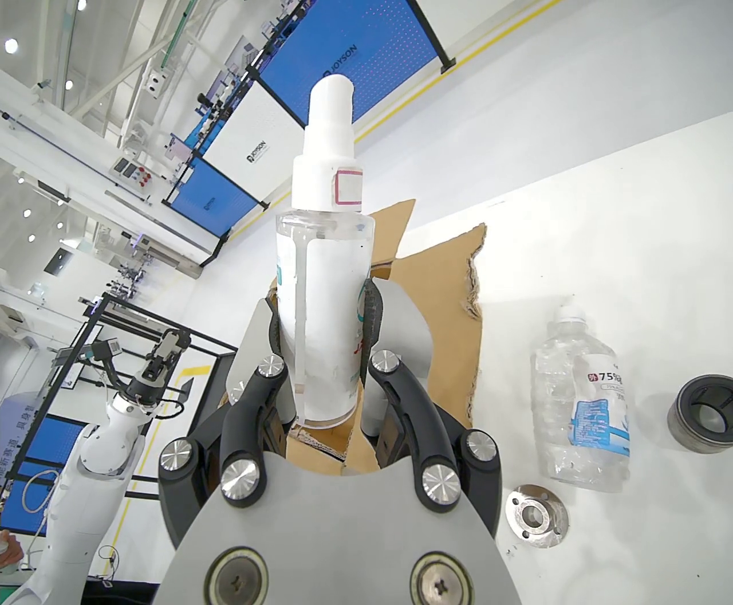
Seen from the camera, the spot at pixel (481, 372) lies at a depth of 14 inches.
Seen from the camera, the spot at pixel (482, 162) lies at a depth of 57 inches.
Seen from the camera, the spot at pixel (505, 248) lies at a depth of 17 inches.
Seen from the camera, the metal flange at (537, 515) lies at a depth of 10 inches.
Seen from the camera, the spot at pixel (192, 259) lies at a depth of 184 inches.
